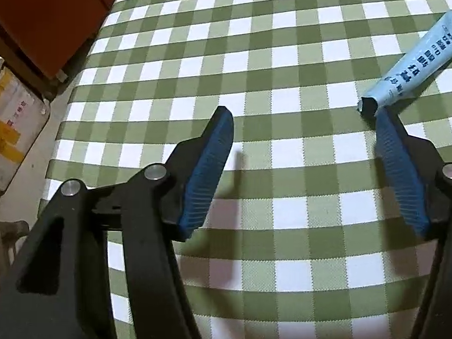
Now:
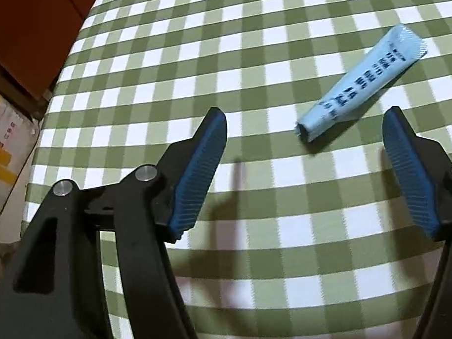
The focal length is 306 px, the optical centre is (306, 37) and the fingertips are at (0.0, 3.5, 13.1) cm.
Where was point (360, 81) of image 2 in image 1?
[422, 59]
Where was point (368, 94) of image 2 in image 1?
[428, 73]
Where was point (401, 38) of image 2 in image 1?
out of view
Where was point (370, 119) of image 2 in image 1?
[426, 98]
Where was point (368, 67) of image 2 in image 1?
[428, 47]
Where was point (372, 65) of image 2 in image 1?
[431, 46]
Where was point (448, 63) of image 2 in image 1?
out of view
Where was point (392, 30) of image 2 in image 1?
[445, 16]
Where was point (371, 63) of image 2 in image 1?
[429, 43]
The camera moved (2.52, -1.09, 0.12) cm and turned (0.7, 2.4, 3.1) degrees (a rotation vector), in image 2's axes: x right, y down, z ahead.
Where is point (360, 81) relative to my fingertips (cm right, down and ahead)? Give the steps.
In image 1: (422, 59)
Lens distortion: too large to triangulate
Depth ≈ 14.2 cm
Right of the camera = (x - centre x) · depth / focal length = (360 - 306) · 14.2 / 306 = 2.5 cm
Down from the camera = (y - centre y) · depth / focal length = (81 - 37) · 14.2 / 306 = 2.0 cm
From the fingertips = (right, down, depth) - fingertips = (2.5, 2.0, 14.2) - (0.0, 3.5, 13.1) = (2.5, -1.5, 1.1) cm
Is that point where the fingertips would close? maybe
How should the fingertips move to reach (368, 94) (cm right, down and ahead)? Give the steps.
In image 1: (428, 73)
Lens distortion: too large to triangulate
Depth ≈ 14.1 cm
Right of the camera = (x - centre x) · depth / focal length = (368 - 306) · 14.1 / 306 = 2.9 cm
Down from the camera = (y - centre y) · depth / focal length = (94 - 37) · 14.1 / 306 = 2.6 cm
From the fingertips = (right, down, depth) - fingertips = (2.9, 2.6, 14.1) - (0.0, 3.5, 13.1) = (2.9, -0.9, 1.0) cm
Is that point where the fingertips would close? maybe
